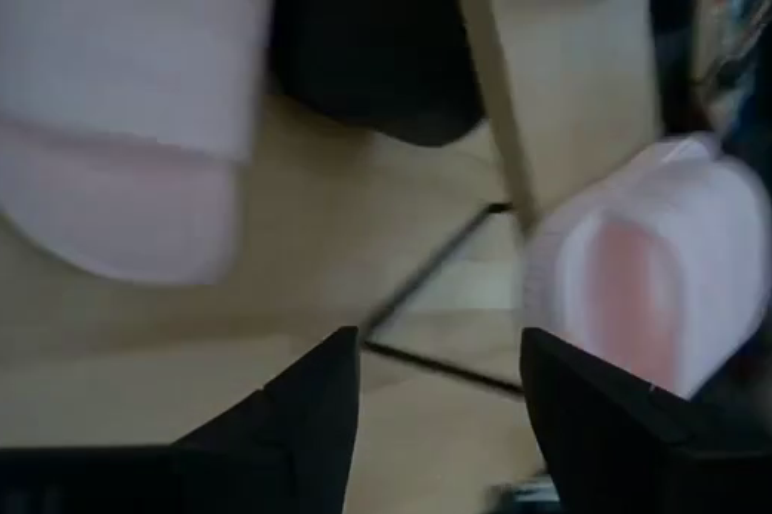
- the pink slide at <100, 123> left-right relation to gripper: Left.
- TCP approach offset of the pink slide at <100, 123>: 0.08m.
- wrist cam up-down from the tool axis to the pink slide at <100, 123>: 0.05m up.
